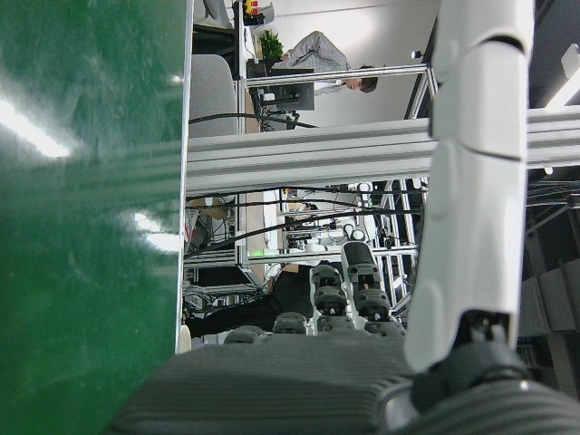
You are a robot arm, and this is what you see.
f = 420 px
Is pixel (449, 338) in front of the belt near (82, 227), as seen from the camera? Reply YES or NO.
YES
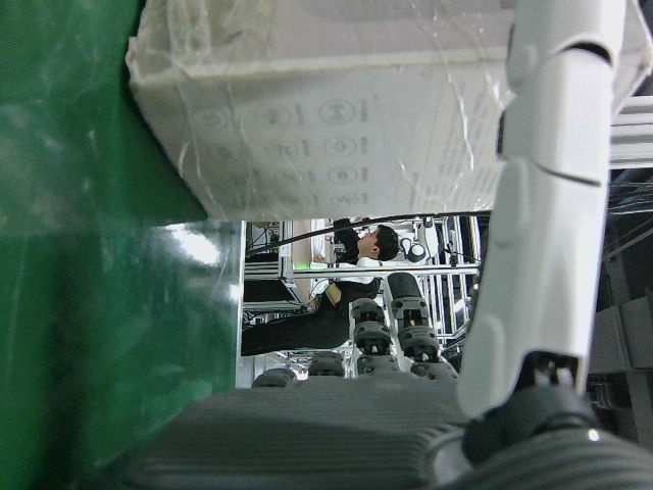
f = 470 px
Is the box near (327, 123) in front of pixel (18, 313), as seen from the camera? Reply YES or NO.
NO
